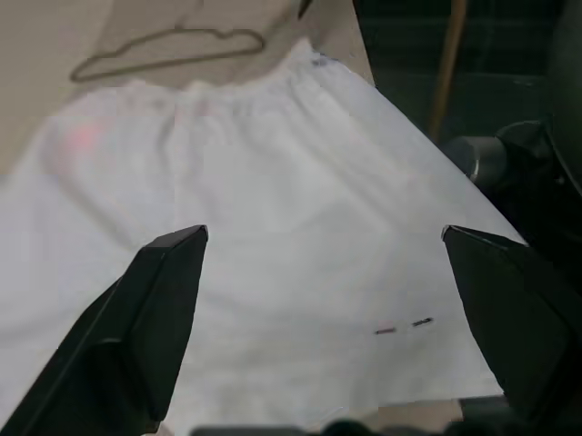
the shorts seen at 273,227 z distance from camera: 0.288 m
distance from camera to pixel 231,231: 0.292 m
depth of pixel 25,239: 0.320 m
